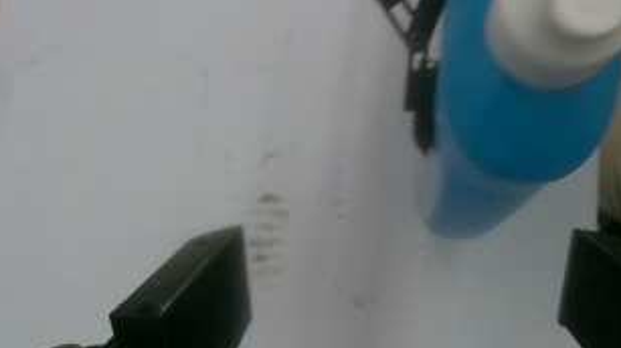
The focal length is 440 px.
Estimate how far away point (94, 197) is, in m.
0.352
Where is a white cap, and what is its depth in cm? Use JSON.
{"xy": [557, 35], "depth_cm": 9.6}
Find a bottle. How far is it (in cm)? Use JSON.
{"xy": [530, 61], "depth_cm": 10.3}
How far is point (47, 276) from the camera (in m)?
0.347
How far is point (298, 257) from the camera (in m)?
0.327
